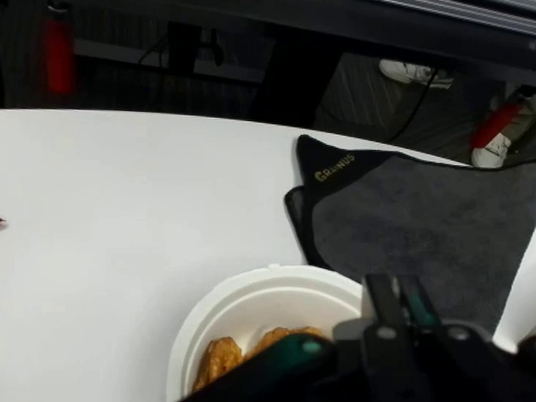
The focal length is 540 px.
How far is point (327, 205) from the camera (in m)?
0.43
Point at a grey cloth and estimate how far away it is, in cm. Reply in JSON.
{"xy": [434, 221], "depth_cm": 45.8}
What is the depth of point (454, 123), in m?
1.85
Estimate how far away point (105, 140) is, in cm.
40.3
